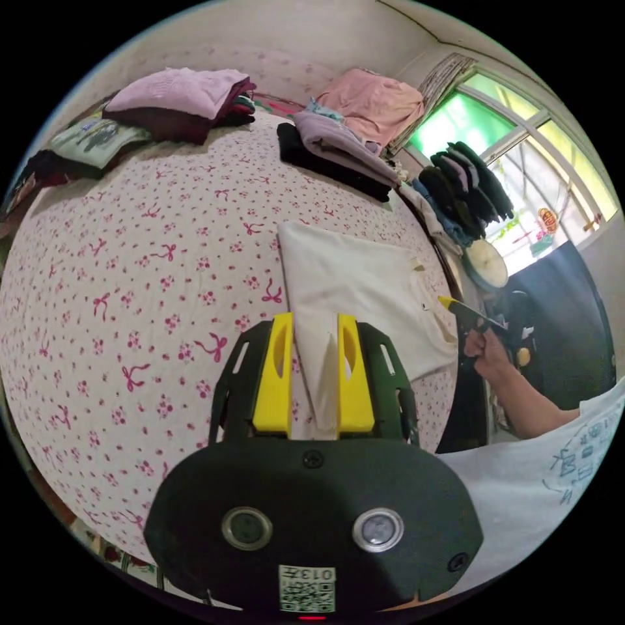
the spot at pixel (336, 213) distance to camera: 337 mm
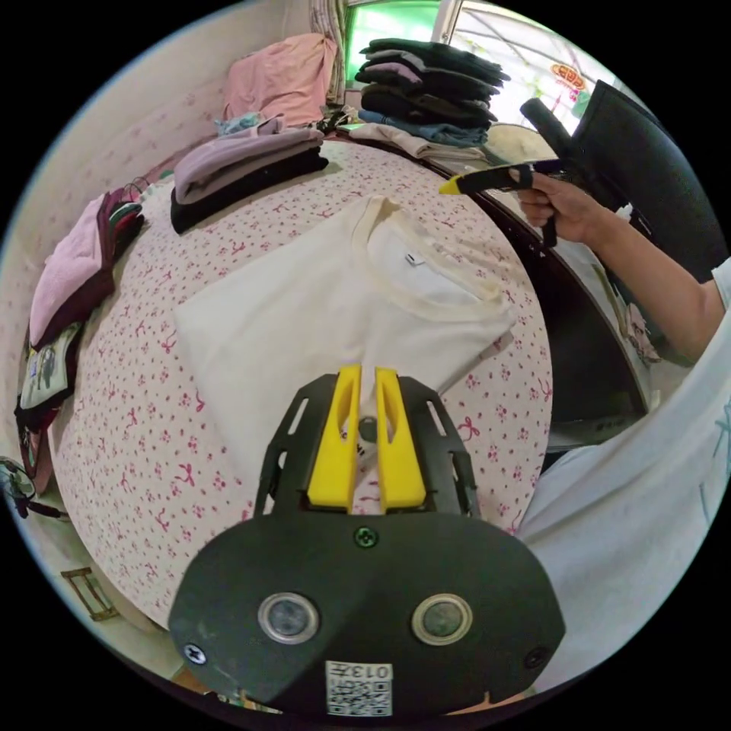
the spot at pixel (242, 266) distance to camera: 247 mm
